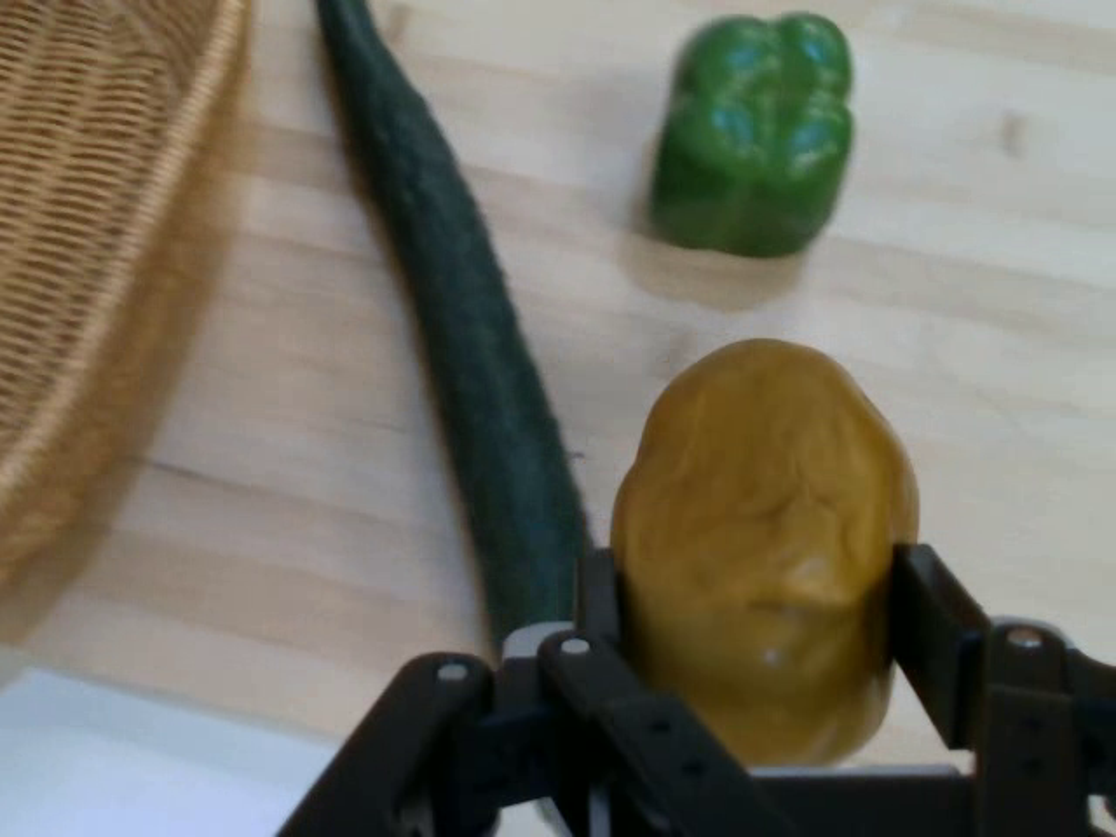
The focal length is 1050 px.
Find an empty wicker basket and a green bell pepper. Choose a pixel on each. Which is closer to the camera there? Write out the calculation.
Empty wicker basket: pixel (81, 227), depth ≈ 39.7 cm
Green bell pepper: pixel (755, 131), depth ≈ 32.2 cm
Depths: 32.2 < 39.7
Answer: green bell pepper
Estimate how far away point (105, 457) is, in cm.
35.2
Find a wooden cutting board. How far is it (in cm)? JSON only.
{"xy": [977, 368], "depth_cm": 36.9}
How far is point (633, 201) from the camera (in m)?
0.40
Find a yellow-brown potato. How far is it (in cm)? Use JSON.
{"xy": [766, 543], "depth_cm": 16.2}
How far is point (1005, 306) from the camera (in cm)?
37.7
